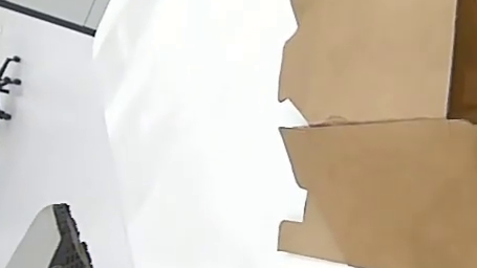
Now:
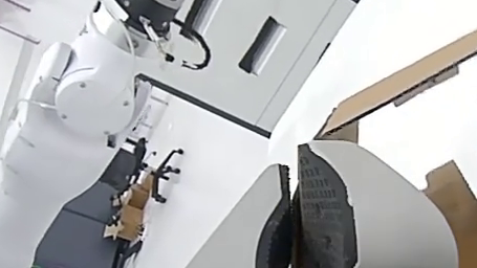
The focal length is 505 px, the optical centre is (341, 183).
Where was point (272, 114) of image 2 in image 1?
[97, 10]
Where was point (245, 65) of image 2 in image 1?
out of view
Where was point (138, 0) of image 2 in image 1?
out of view
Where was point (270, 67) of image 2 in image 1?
out of view
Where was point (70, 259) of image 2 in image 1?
out of view
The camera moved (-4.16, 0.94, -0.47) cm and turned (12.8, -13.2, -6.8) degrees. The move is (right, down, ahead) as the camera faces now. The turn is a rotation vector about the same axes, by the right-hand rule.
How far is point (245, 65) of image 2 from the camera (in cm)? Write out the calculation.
Match in image 1: out of view, so can't triangulate
Depth ≈ 105.3 cm
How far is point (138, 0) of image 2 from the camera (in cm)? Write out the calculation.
Match in image 1: out of view, so can't triangulate
Depth ≈ 47.0 cm
